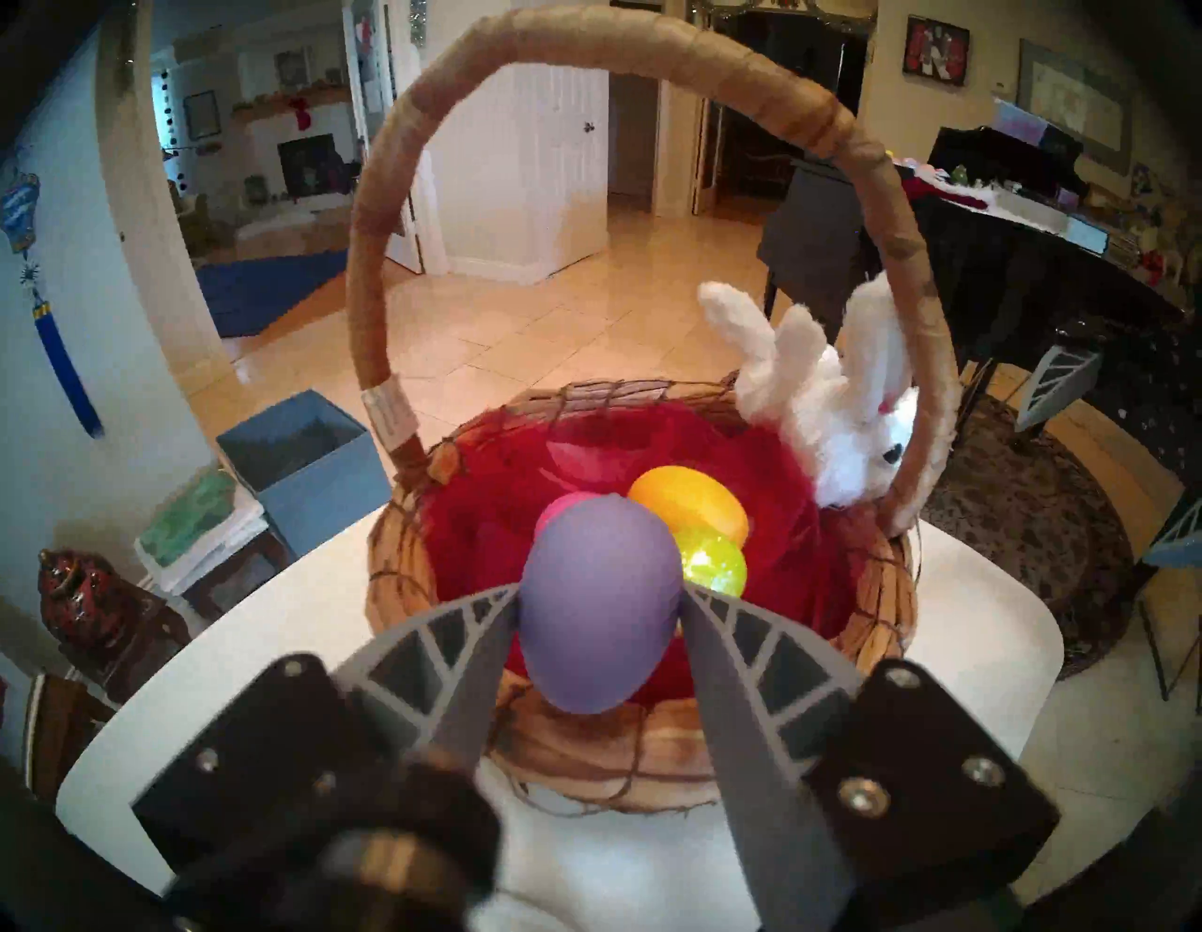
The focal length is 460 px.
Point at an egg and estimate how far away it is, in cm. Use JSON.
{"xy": [603, 577], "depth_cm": 11.1}
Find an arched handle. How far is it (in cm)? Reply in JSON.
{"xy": [799, 111], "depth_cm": 9.2}
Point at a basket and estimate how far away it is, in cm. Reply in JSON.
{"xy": [632, 758], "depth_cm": 12.2}
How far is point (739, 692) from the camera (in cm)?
7.7
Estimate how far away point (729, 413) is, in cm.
25.3
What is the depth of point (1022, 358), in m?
0.774
